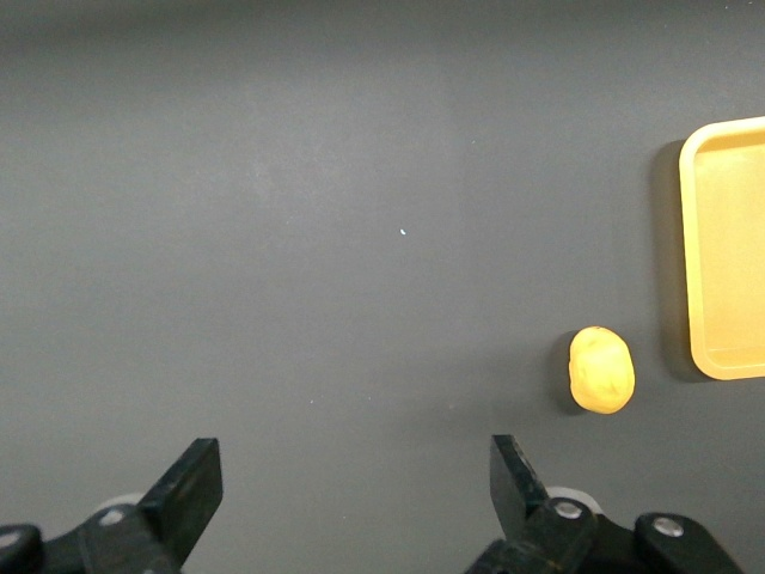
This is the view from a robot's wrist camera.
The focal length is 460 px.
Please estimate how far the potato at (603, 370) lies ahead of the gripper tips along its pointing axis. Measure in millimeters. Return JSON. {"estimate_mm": 296}
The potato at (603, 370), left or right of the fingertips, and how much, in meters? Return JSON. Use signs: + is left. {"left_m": -0.227}
